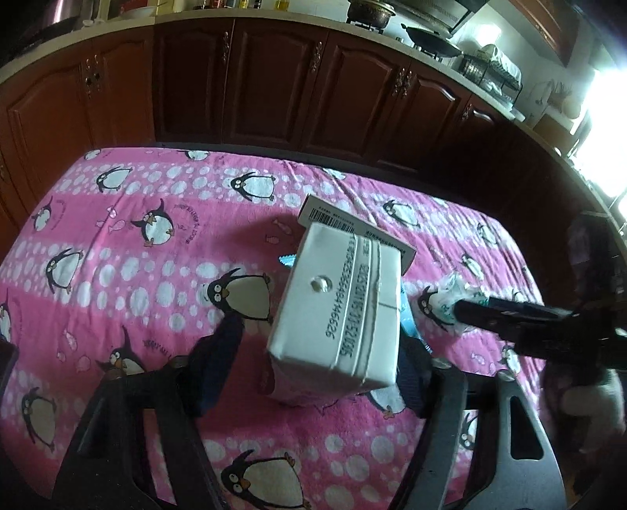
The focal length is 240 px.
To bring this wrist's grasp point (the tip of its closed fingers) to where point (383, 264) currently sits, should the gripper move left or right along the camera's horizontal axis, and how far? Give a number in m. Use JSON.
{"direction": "right", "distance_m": 0.023}

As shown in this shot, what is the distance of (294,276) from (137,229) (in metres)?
0.205

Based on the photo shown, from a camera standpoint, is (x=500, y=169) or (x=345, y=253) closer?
(x=345, y=253)

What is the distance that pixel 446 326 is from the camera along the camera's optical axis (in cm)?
21.0

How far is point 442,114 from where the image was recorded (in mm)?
977

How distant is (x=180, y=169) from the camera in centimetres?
24.9

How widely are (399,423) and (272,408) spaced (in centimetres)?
9.9

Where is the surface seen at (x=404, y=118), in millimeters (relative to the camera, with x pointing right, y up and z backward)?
(479, 706, -1021)

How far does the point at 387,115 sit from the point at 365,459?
4.192ft

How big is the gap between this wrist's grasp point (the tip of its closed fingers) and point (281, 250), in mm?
98

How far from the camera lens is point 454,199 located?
144.9cm

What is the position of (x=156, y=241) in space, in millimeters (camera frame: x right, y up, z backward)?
(-139, 14, -187)

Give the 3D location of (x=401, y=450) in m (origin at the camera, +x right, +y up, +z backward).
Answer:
(0.069, -0.146, -0.131)

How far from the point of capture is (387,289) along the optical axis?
0.225ft

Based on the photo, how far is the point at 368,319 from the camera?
6.1 cm

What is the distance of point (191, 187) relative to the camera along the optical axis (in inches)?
9.26

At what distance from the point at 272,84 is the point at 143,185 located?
3.076ft

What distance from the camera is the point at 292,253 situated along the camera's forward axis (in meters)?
0.217

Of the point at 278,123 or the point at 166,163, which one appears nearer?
the point at 166,163

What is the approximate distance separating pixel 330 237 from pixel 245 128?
118.5cm

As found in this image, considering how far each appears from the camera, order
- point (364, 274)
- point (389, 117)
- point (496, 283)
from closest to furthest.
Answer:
point (364, 274) < point (496, 283) < point (389, 117)

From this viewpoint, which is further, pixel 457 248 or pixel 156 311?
pixel 457 248

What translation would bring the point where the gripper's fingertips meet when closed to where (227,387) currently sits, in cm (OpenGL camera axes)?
(-5.5, -5.2, -0.8)

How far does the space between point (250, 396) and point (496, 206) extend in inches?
63.61

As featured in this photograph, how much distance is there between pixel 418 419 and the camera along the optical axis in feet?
0.487

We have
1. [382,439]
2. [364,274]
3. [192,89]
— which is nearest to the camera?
[364,274]

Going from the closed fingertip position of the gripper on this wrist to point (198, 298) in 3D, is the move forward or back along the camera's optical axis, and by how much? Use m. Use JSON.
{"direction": "forward", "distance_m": 0.040}
